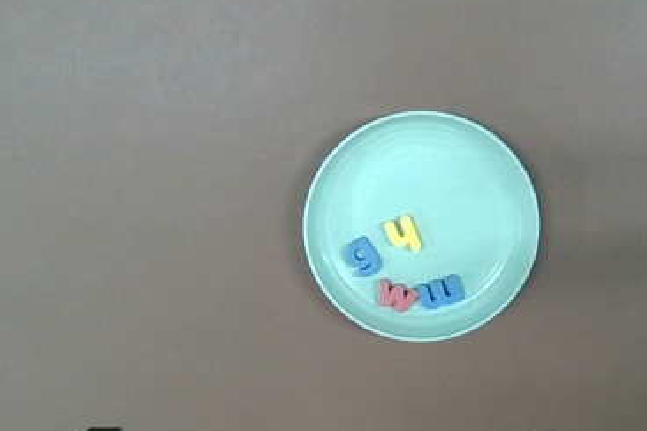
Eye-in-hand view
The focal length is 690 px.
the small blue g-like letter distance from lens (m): 0.606
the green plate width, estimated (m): 0.200
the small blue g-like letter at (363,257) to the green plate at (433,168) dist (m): 0.099
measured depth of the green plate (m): 0.594
